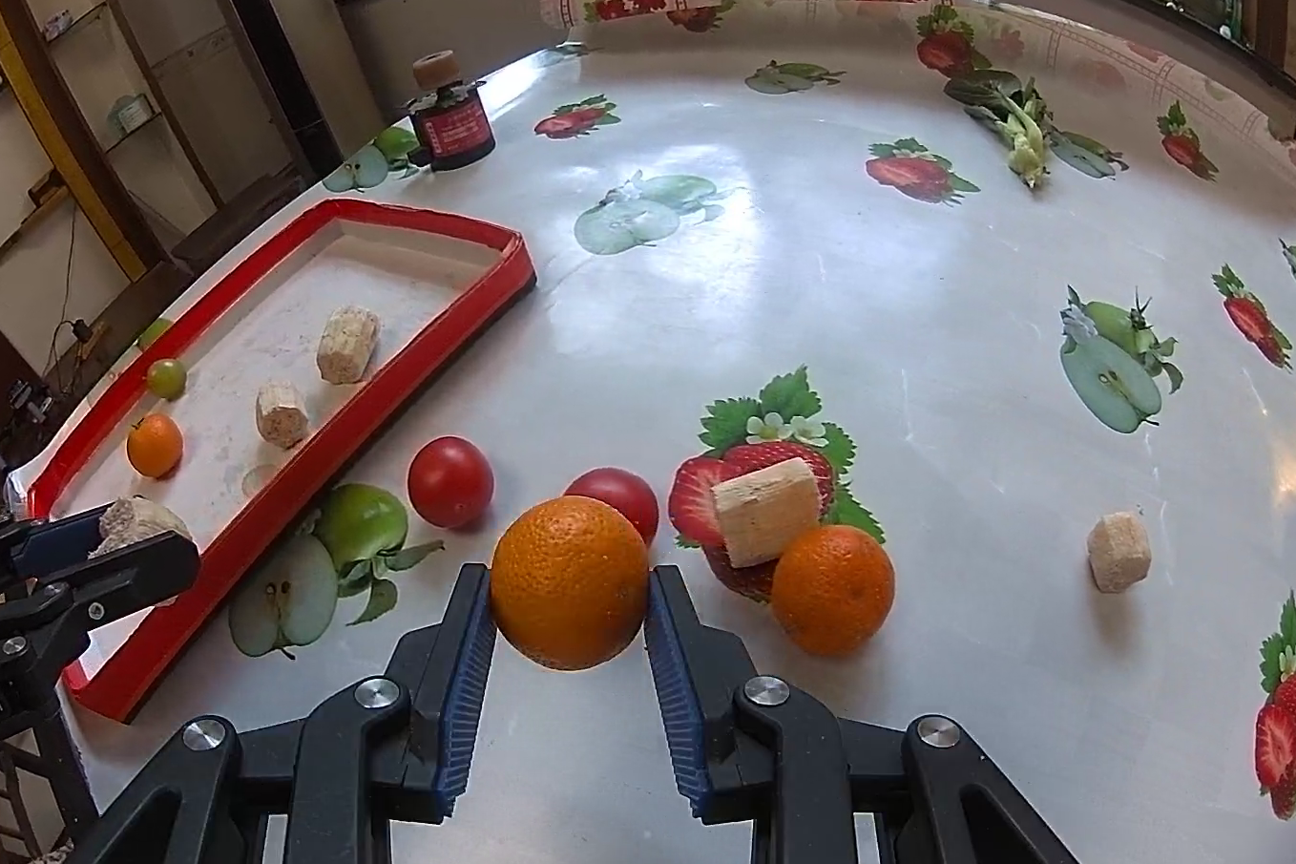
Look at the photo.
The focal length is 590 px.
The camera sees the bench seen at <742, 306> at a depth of 25.2 centimetres.
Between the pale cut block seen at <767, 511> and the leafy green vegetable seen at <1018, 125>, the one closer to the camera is the pale cut block.
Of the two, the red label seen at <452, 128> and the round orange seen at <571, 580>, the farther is the red label.
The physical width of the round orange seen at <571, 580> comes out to 3.1 centimetres.
